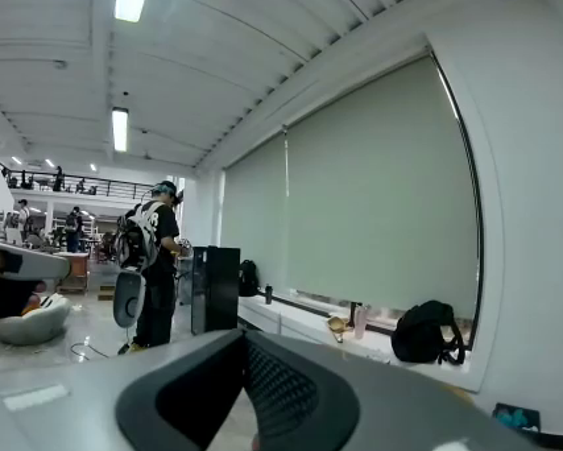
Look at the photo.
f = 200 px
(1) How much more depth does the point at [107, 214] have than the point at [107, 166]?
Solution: 3.3 ft.
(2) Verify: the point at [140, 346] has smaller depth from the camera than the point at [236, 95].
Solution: Yes.
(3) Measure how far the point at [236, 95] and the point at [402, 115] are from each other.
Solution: 6.0 ft.
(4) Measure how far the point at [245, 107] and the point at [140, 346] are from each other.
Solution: 9.8 ft.
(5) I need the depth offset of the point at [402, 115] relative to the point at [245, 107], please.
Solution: -3.4 ft.
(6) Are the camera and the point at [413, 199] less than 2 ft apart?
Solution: No.
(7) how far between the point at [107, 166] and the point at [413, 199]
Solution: 15.8 ft.
